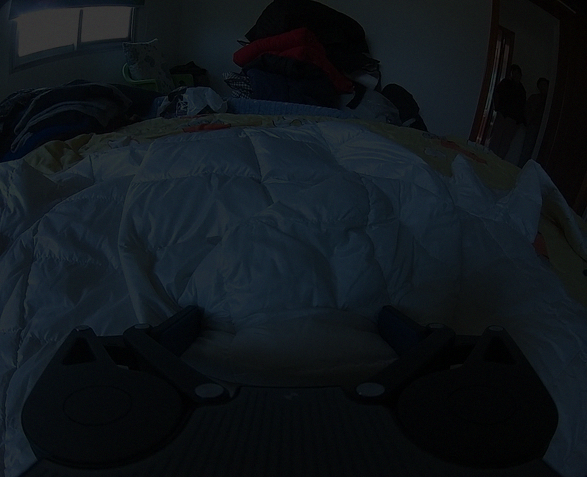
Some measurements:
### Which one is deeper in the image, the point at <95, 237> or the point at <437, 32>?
The point at <437, 32>.

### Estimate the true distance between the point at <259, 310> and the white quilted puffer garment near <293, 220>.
53mm.

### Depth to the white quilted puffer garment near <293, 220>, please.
153mm.

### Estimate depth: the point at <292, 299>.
134mm.

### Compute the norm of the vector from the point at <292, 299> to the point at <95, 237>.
132mm.

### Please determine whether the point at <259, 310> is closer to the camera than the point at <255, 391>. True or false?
False.

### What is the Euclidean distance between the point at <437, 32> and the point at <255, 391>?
2201mm.

